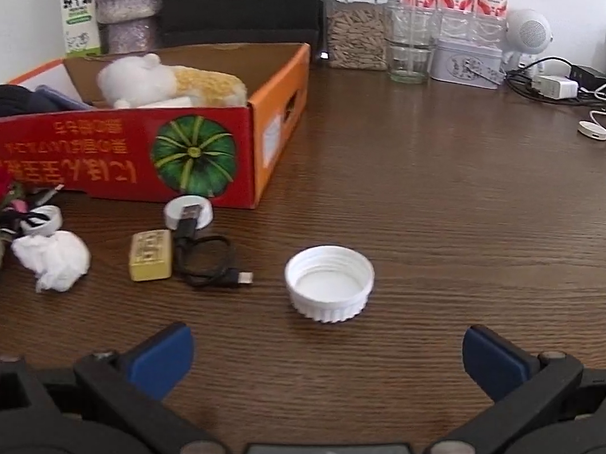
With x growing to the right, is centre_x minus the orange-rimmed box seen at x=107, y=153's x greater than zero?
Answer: Yes.
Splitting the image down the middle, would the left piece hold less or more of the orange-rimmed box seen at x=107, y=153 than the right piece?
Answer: More.
